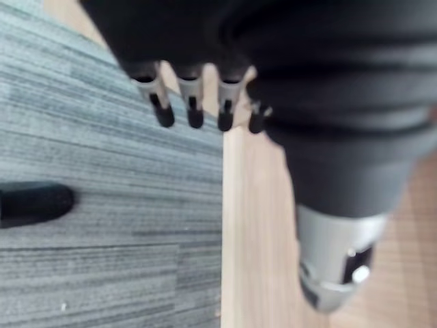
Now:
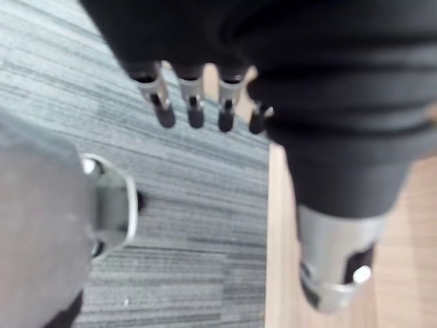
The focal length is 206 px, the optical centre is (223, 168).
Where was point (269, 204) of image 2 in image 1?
[223, 190]
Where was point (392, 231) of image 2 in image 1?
hidden
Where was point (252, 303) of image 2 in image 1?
[208, 288]
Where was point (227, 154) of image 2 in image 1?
[176, 140]
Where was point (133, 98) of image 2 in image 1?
[55, 79]
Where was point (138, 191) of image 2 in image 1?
[68, 186]
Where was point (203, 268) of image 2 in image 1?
[153, 261]
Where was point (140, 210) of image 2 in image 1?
[72, 207]
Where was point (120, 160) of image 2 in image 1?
[42, 152]
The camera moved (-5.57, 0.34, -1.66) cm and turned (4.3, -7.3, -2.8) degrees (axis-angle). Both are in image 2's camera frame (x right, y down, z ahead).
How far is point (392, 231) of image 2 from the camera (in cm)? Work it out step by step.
In image 1: hidden, so can't triangulate
Estimated depth ≈ 57.2 cm
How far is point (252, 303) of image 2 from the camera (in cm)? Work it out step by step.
In image 1: (208, 288)
Lens distortion: small
Corrected for the turn = (208, 288) rotated by (-4.3, 7.3, 2.8) degrees = (228, 309)
Parallax in x = 228 − 252 = -24 px
Pixels from centre = 228 − 223 = 5 px
Depth = (focal length × move right − pixels from centre × move ahead) ÷ parallax = (206 × (-5.57) − 5 × (-1.66)) ÷ (-24) = (-1147.42 − (-8.3)) ÷ (-24) = -1139.12 ÷ (-24) = 47.5 cm
